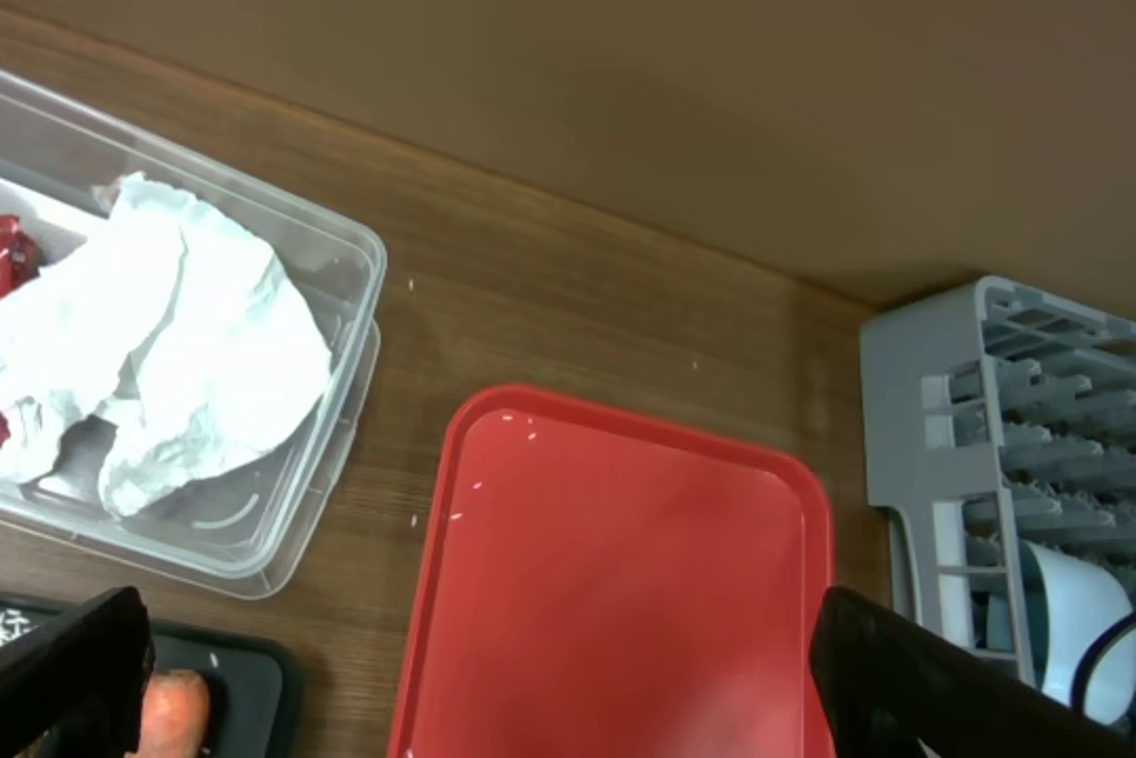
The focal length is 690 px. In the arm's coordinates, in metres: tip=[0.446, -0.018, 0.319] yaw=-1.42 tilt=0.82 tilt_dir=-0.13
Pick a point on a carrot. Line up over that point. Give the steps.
Carrot: pixel (175, 712)
Going straight down, the gripper lands at: (316, 609)
Gap right in the image: about -0.065 m
Gap up in the image: about -0.049 m
Image right, in the arm's axes = (cos(yaw), sin(yaw)) = (cos(-1.42), sin(-1.42)) = (0.150, -0.989)
Image up, in the arm's axes = (-sin(yaw), cos(yaw)) = (0.989, 0.150)
Move = gap right * image right + gap up * image up = -0.065 * (0.150, -0.989) + (-0.049) * (0.989, 0.150) = (-0.058, 0.057) m
Goal = tip + move = (0.446, -0.018) + (-0.058, 0.057) = (0.388, 0.039) m
Length of the move = sqrt((-0.058)^2 + 0.057^2) = 0.081 m
Lined up before the move (within 0.02 m)? 0.081 >= 0.02, so no
